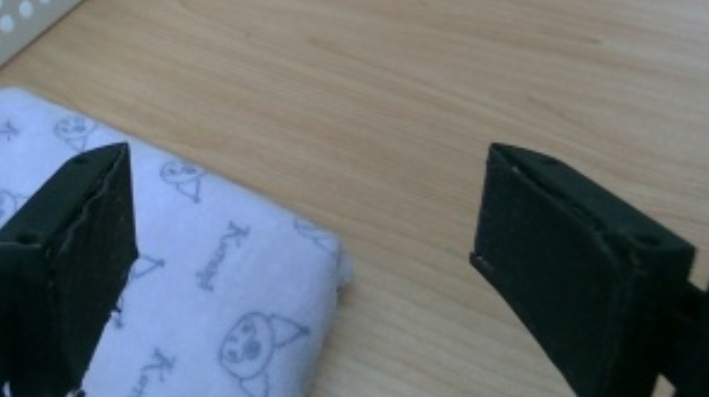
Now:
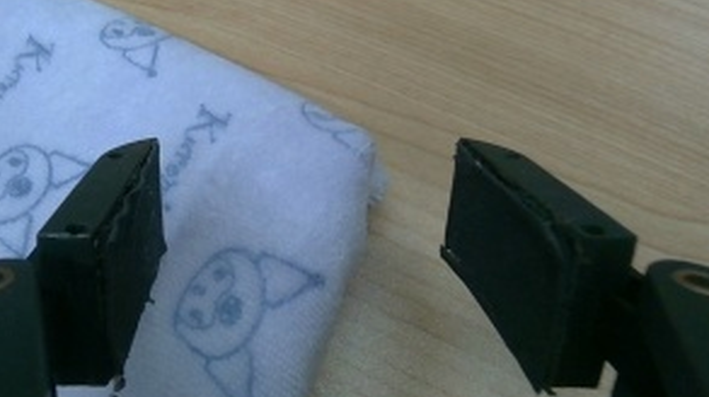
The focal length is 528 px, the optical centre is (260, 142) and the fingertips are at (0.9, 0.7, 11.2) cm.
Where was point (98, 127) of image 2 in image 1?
[162, 237]
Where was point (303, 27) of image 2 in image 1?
[296, 159]
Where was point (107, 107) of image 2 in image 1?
[168, 223]
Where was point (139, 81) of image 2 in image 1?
[188, 205]
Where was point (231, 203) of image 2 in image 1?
[252, 284]
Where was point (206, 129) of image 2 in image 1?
[234, 237]
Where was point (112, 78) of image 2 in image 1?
[170, 204]
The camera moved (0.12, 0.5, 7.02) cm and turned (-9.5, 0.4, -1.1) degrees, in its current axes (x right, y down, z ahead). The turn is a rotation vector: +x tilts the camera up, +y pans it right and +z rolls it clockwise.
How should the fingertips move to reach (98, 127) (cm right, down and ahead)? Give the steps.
In image 1: (162, 237)
Lens distortion: small
Without the rotation = (162, 237) rotated by (9.5, -0.4, 1.1) degrees = (159, 147)
Disparity in x = 159 - 98 = 61 px
Pixels from centre = 159 - 260 = -101 px
Depth = (focal length · move right - pixels from centre · move ahead) / disparity = (528 · 0.12 - (-101) · 7.02) / 61 = (63.36 - (-709.02)) / 61 = 772.38 / 61 = 12.7 cm
Right of the camera = (x - centre x) · depth / focal length = (98 - 260) · 12.7 / 528 = -3.9 cm
Down from the camera = (y - centre y) · depth / focal length = (127 - 142) · 12.7 / 528 = -0.4 cm
From the fingertips = (right, down, depth) - fingertips = (-3.9, -0.4, 12.7) - (0.9, 0.7, 11.2) = (-4.8, -1.1, 1.5) cm
Between the fingers? no
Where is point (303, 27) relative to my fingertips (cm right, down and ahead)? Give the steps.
In image 1: (296, 159)
Lens distortion: small
Without the rotation = (296, 159) rotated by (9.5, -0.4, 1.1) degrees = (293, 72)
Disparity in y = 72 - 27 = 45 px
Pixels from centre = 72 - 142 = -70 px
Depth = (focal length · move down - pixels from centre · move ahead) / disparity = (528 · 0.5 - (-70) · 7.02) / 45 = (264 - (-491.4)) / 45 = 755.4 / 45 = 16.8 cm
Right of the camera = (x - centre x) · depth / focal length = (303 - 260) · 16.8 / 528 = 1.4 cm
Down from the camera = (y - centre y) · depth / focal length = (27 - 142) · 16.8 / 528 = -3.7 cm
From the fingertips = (right, down, depth) - fingertips = (1.4, -3.7, 16.8) - (0.9, 0.7, 11.2) = (0.5, -4.4, 5.6) cm
Between the fingers? no
